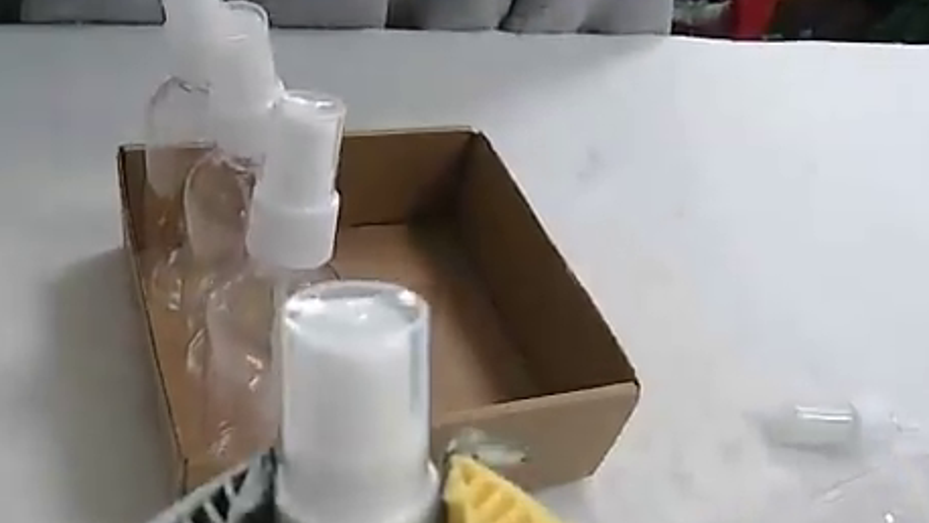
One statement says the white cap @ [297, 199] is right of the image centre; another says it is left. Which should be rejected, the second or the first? The first
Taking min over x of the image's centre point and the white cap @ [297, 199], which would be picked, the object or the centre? The object
